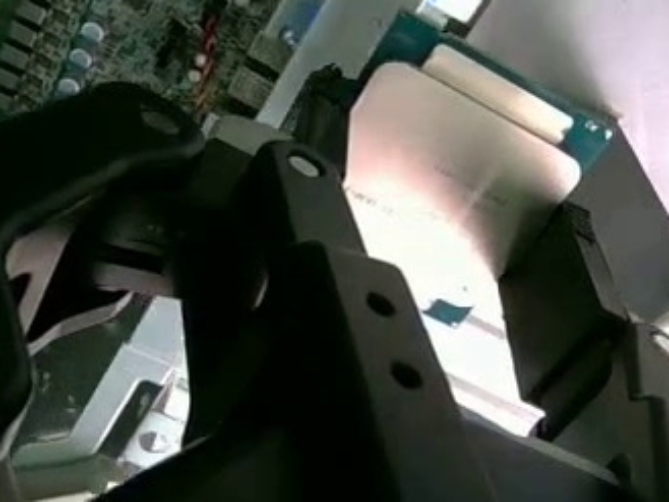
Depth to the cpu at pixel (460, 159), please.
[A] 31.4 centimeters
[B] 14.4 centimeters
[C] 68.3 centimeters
[B] 14.4 centimeters
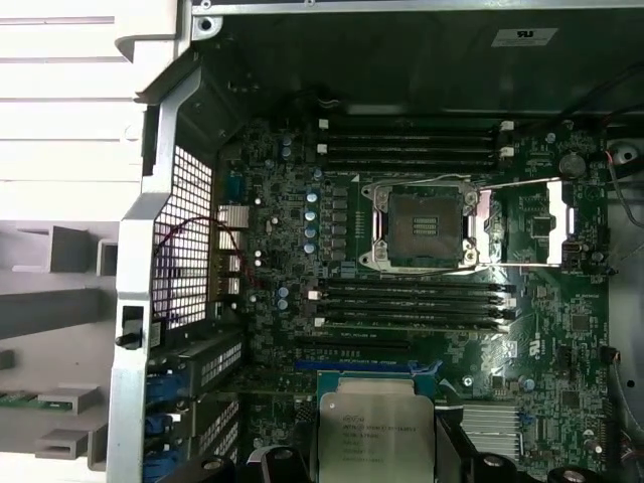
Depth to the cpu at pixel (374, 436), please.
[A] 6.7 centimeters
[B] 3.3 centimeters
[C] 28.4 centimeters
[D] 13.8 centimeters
[D] 13.8 centimeters
